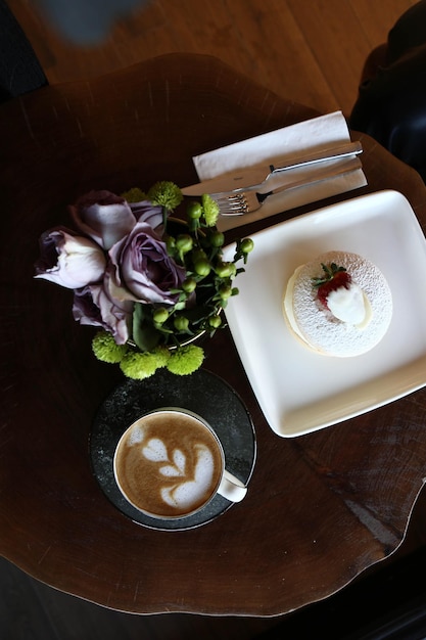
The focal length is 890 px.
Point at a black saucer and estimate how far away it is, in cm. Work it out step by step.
Location: (183, 396)
Endpoints: (91, 445), (250, 422)
Span in the image = sqrt((250 - 91)^2 + (445 - 422)^2) = 161 px
Actual span ≈ 17.1 cm
Distance from the camera = focal length * actual span / span in the image = 890 * 17.1 / 161 = 94.5 cm
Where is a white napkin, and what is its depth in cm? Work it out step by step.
Location: (280, 152)
Endpoints: (200, 179), (349, 138)
Span in the image = sqrt((349 - 200)^2 + (179 - 138)^2) = 155 px
Actual span ≈ 16.7 cm
Distance from the camera = focal length * actual span / span in the image = 890 * 16.7 / 155 = 95.9 cm
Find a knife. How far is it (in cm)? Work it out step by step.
Location: (266, 172)
Endpoints: (184, 194), (362, 147)
Span in the image = sqrt((362 - 184)^2 + (194 - 147)^2) = 184 px
Actual span ≈ 19.6 cm
Distance from the camera = focal length * actual span / span in the image = 890 * 19.6 / 184 = 94.8 cm
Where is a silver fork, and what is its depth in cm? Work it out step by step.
Location: (258, 198)
Endpoints: (219, 209), (361, 164)
Span in the image = sqrt((361 - 219)^2 + (209 - 164)^2) = 149 px
Actual span ≈ 15.8 cm
Distance from the camera = focal length * actual span / span in the image = 890 * 15.8 / 149 = 94.4 cm
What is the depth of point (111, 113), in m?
0.969
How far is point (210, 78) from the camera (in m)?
0.982
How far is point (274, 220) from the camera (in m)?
0.964
